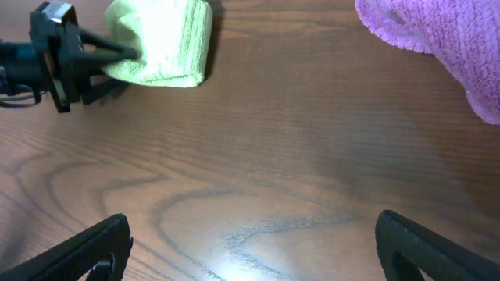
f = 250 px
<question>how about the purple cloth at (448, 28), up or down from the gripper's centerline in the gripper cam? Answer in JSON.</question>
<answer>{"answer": "up"}</answer>
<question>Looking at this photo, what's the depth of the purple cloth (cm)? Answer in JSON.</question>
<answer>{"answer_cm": 15.4}</answer>
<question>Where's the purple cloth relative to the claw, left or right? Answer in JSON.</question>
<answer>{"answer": "right"}</answer>
